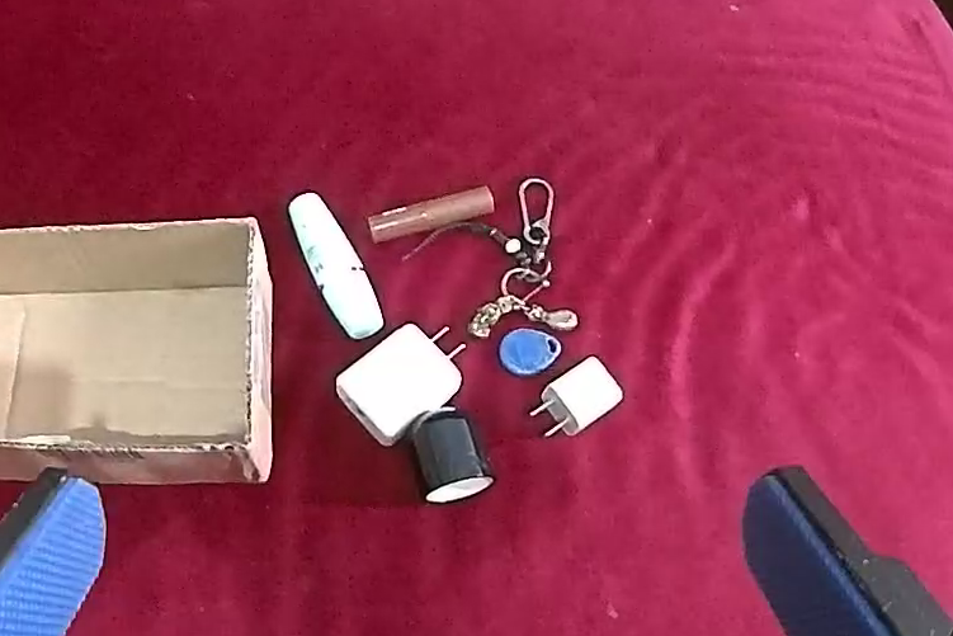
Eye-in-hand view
Can you see whether the brown tube or the small white charger at pixel <581, 395> is farther from the camera?
=> brown tube
I need to know which is nearer the camera, the empty open cardboard box or the red sofa seat.
=> empty open cardboard box
What width must the gripper clear to close on the large white charger at pixel <399, 381> in inches?
=> 2.2
which one closer to camera, the black cylinder or the blue fob?
=> black cylinder
I'd like the distance from the camera to the white-and-mint stick. (Unit: inches)
=> 16.6
